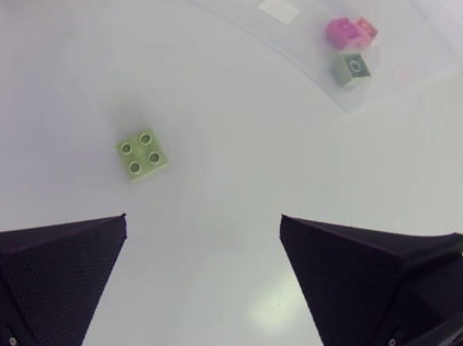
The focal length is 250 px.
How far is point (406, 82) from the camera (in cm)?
24.8
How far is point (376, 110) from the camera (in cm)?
23.1
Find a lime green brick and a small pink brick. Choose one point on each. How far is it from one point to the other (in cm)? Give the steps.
Lime green brick: pixel (142, 154), depth ≈ 18.4 cm
Small pink brick: pixel (343, 33), depth ≈ 22.2 cm
Difference in the image plane ≈ 24.4 cm
Depth difference = 22.2 − 18.4 = 3.8 cm
Distance = √(difference in the image plane² + depth difference²) = √(24.4² + 3.8²) = 24.7 cm
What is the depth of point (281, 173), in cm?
20.7
